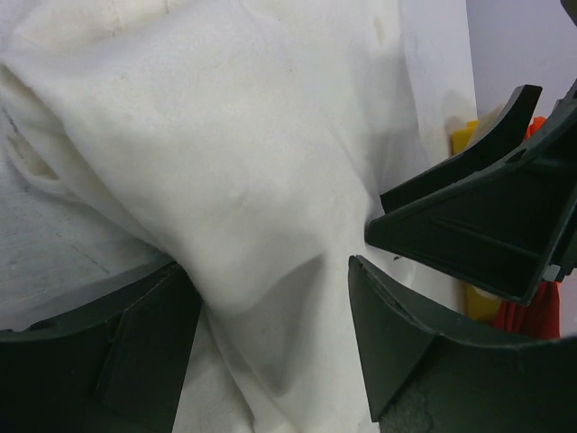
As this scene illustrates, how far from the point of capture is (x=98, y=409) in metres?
0.070

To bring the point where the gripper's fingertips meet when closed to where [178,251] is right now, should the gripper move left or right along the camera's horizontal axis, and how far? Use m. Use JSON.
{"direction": "left", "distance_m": 0.029}

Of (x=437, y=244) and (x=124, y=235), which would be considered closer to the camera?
(x=124, y=235)

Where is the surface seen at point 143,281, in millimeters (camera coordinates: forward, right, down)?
(106, -43, 18)

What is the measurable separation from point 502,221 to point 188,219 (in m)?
0.141

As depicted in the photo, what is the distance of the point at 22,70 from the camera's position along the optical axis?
3.48 inches

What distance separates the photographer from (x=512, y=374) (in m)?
0.045

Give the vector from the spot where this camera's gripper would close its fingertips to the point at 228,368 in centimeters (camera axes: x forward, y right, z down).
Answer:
(0.9, -2.1, 4.9)

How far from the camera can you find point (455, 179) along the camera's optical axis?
0.240 metres

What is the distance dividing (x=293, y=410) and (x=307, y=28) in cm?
19.7

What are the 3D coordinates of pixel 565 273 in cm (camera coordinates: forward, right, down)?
(17.0, 13.5, 2.6)

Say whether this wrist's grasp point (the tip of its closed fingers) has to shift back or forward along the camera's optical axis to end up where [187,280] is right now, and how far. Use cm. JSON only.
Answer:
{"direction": "back", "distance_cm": 2.5}

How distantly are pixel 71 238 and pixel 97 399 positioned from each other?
0.065m

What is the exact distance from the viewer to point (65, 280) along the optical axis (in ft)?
0.372

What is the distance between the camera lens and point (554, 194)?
0.496 ft

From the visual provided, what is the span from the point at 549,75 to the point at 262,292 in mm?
622

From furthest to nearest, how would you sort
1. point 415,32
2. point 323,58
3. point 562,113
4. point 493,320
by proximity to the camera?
point 493,320
point 415,32
point 323,58
point 562,113

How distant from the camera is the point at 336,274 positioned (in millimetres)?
176

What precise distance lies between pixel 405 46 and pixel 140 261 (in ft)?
1.041

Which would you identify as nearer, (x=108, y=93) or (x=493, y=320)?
(x=108, y=93)

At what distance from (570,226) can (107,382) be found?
0.195m

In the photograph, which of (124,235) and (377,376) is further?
(124,235)

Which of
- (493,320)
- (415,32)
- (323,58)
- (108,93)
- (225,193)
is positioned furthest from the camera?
(493,320)

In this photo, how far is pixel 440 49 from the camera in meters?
0.416

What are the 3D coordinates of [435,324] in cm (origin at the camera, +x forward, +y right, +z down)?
(7.6, 3.2, 2.2)

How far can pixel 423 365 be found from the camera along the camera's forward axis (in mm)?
66

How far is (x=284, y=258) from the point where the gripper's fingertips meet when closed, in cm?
0.5
